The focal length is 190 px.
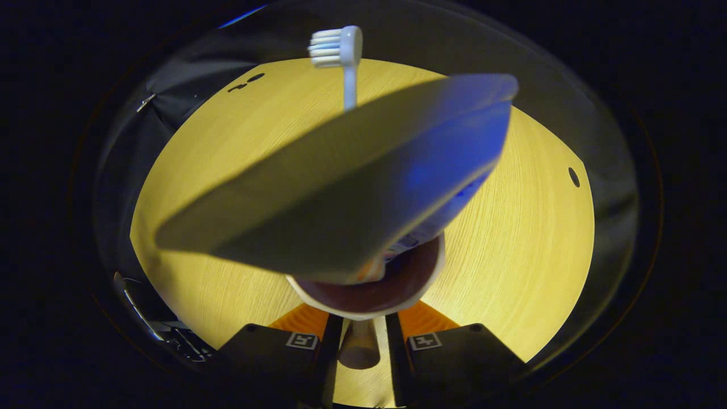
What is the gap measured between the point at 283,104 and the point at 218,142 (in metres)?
0.14

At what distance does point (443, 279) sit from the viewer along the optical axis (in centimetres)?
15.8

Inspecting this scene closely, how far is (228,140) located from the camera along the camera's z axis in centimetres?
22.7

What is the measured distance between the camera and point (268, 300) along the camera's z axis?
6.16 inches

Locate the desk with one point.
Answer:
(528,227)

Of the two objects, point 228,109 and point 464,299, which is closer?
point 464,299

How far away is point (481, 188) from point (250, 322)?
1.076ft

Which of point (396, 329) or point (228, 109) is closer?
point (396, 329)

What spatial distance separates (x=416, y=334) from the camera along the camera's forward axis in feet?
0.21

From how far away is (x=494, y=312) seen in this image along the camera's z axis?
5.48 inches

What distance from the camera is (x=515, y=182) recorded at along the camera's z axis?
184 millimetres

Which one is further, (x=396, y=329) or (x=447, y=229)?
(x=447, y=229)

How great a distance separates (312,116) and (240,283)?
26.6 cm

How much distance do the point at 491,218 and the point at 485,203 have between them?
0.02 meters

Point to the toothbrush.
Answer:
[335, 47]

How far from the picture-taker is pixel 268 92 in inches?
10.15

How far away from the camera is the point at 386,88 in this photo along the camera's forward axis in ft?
0.79

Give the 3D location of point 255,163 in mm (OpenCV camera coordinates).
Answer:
(-141, -71, 204)

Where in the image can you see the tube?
[352,187]

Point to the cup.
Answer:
[369,309]

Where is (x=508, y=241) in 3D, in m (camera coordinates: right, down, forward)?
(0.171, 0.040, 0.163)
